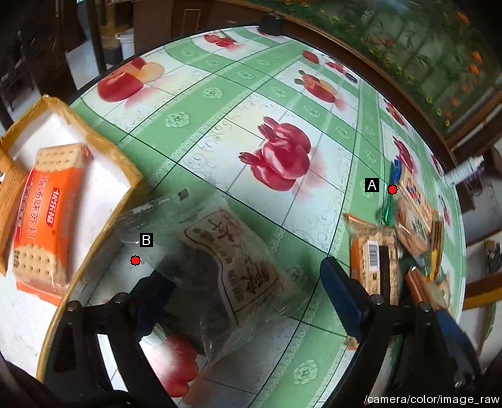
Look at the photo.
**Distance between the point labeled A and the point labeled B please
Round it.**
28 centimetres

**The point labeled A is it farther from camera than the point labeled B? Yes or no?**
yes

